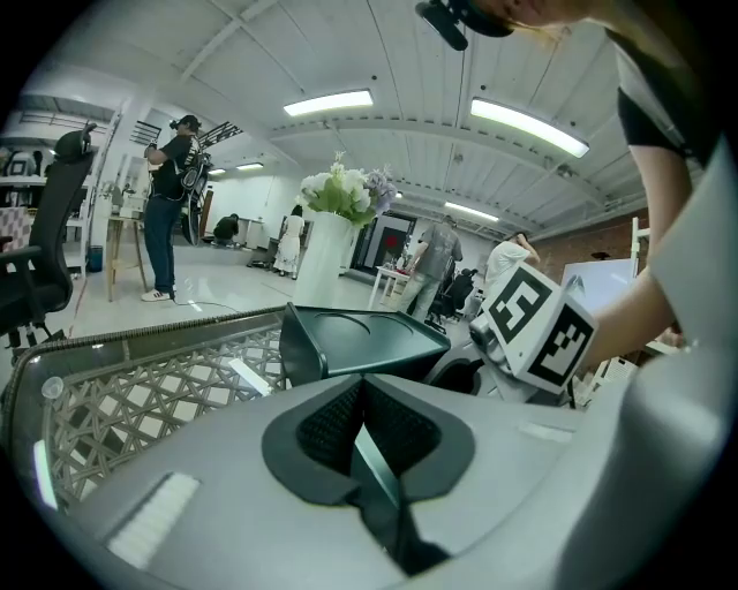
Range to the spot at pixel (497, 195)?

274.1 centimeters

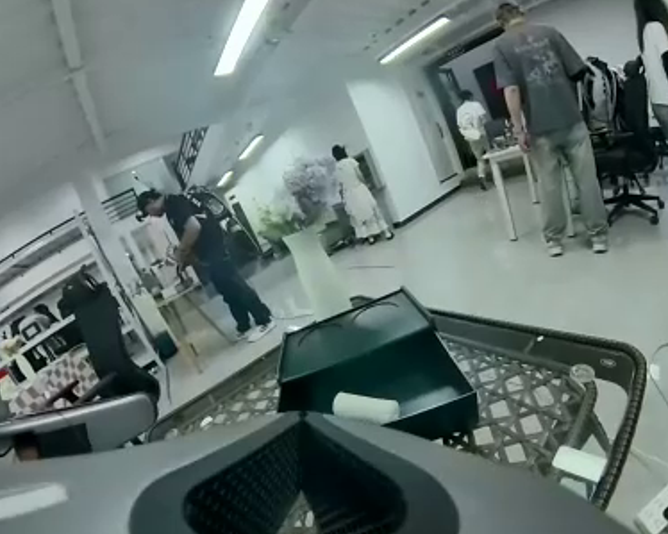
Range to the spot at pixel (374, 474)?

6.6 centimeters

